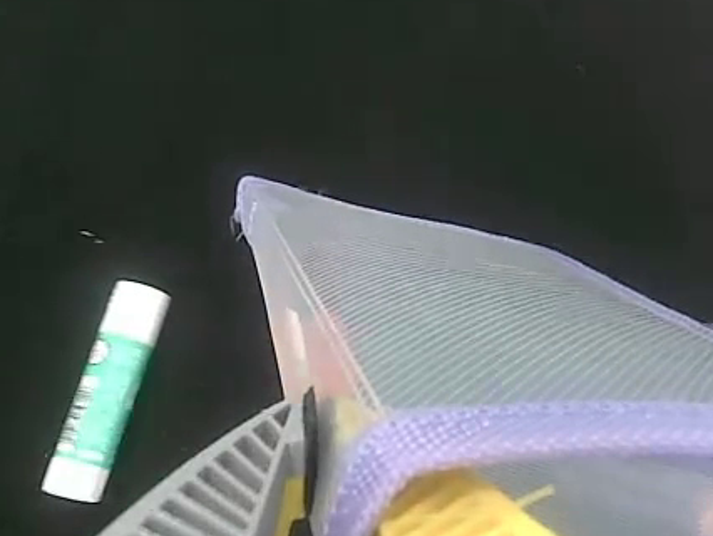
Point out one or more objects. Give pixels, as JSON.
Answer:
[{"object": "pouch", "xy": [523, 330]}]

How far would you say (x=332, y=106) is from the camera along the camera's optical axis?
13.70 inches

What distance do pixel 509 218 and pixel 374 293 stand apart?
0.607 ft

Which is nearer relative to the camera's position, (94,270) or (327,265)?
(327,265)

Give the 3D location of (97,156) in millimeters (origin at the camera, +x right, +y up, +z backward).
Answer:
(-105, 45, -321)

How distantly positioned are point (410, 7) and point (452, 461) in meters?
0.305

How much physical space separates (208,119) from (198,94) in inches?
0.46

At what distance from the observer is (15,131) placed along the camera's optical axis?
0.316 meters

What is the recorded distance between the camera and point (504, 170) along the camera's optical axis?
1.186 feet

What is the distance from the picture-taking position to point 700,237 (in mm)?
379

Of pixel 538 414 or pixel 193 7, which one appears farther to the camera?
pixel 193 7

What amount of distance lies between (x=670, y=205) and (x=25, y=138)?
0.978 ft

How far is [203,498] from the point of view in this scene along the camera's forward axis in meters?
0.103

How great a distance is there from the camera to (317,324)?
0.162 m

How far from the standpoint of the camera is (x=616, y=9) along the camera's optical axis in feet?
1.286

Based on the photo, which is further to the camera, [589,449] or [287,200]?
[287,200]

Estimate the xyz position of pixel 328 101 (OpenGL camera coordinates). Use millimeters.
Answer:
(-12, 75, -348)

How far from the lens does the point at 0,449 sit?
29.3 cm
